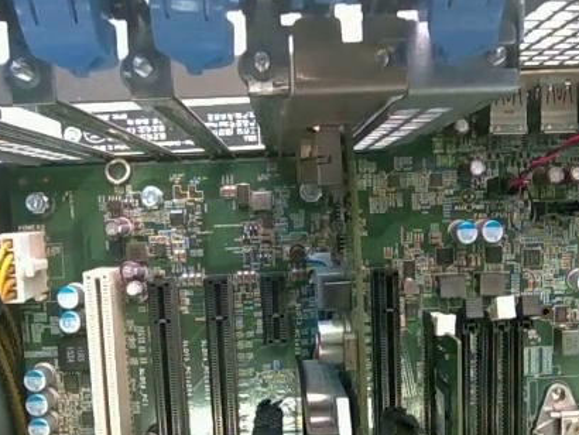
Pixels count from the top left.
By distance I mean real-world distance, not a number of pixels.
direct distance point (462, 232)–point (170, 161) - 11 centimetres
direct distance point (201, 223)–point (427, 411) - 11 centimetres
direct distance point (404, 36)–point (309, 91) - 2 centimetres
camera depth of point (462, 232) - 20 centimetres
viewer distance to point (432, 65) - 10 centimetres
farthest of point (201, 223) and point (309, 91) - Point (201, 223)
